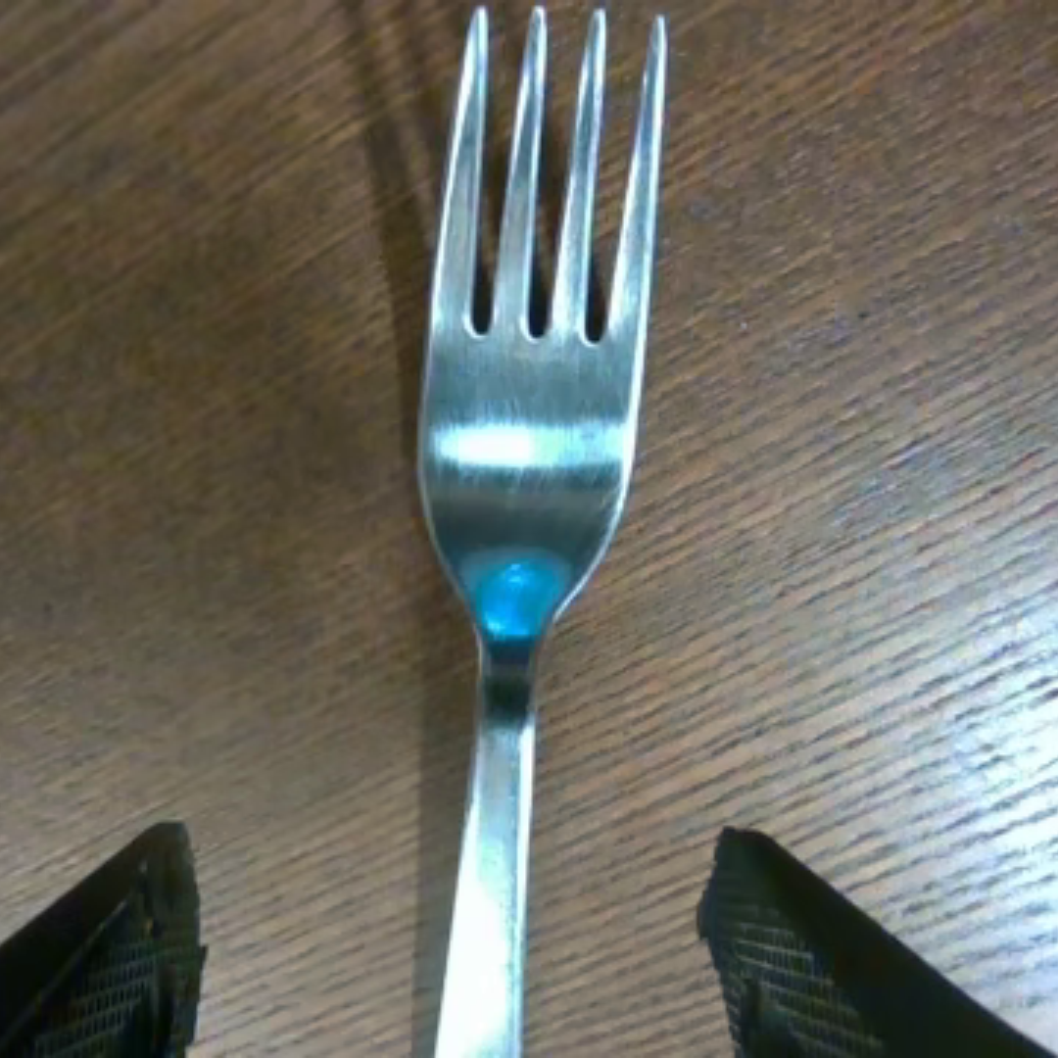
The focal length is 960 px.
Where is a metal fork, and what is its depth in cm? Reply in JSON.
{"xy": [530, 442], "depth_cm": 11.5}
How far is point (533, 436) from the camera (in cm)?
11.5
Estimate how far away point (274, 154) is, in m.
0.11
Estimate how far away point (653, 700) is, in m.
0.13
